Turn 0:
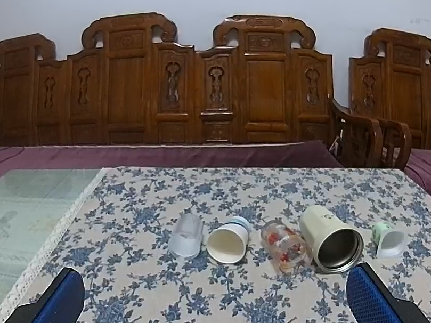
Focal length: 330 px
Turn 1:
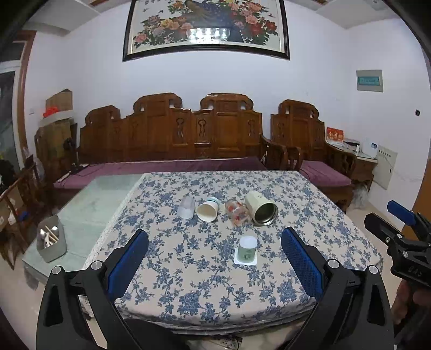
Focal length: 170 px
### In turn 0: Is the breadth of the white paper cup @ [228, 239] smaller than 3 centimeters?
no

